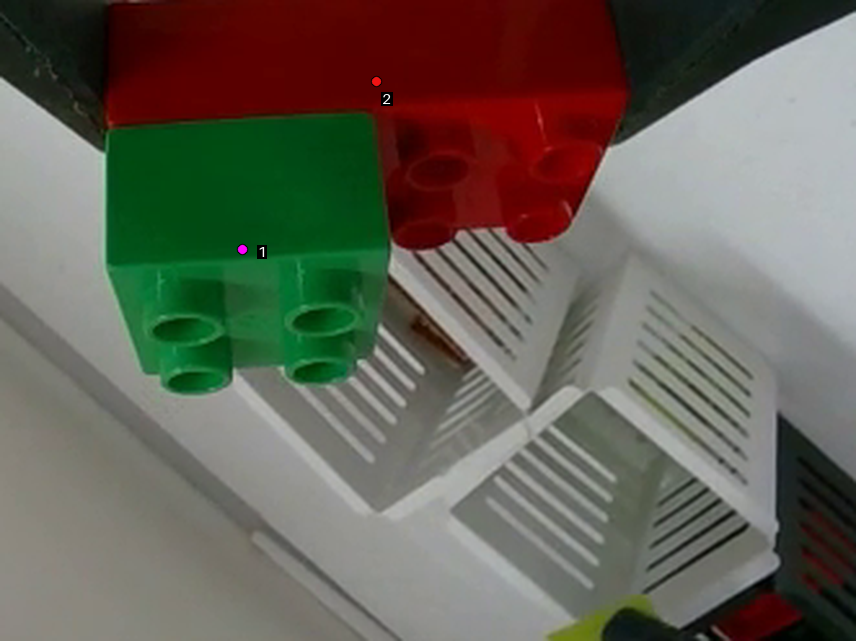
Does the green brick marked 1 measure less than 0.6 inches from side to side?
No
